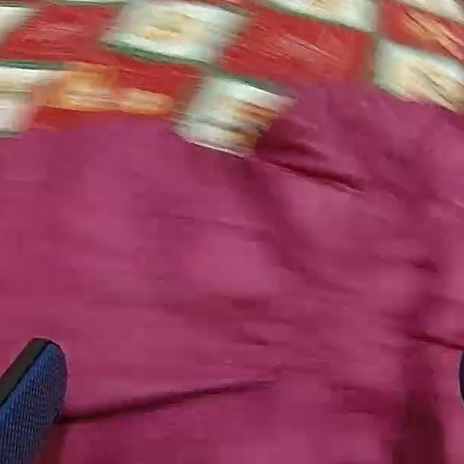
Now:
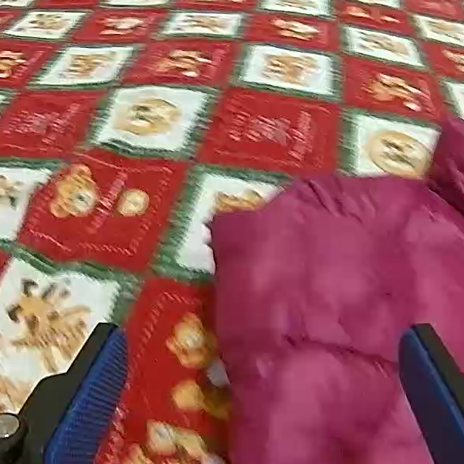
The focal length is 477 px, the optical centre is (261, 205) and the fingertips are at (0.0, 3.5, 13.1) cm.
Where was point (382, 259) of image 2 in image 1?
[417, 186]
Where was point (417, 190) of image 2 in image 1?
[456, 121]
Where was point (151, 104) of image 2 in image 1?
[177, 19]
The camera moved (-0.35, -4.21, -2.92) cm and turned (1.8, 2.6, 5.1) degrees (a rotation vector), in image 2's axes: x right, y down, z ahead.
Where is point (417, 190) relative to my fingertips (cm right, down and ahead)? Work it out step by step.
In image 1: (456, 121)
Lens distortion: too large to triangulate
Depth by eye ≈ 28.6 cm
Right of the camera ≈ 9.7 cm
Down from the camera ≈ -0.9 cm
From the fingertips = (right, down, depth) - fingertips = (9.7, -0.9, 28.6) - (0.0, 3.5, 13.1) = (9.7, -4.4, 15.5) cm
Between the fingers? no
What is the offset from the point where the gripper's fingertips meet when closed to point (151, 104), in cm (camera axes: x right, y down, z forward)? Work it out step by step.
In image 1: (177, 19)
Lens distortion: too large to triangulate
Depth by eye ≈ 35.9 cm
Right of the camera ≈ -8.6 cm
Down from the camera ≈ -7.9 cm
From the fingertips = (right, down, depth) - fingertips = (-8.6, -7.9, 35.9) - (0.0, 3.5, 13.1) = (-8.6, -11.4, 22.8) cm
Between the fingers? no
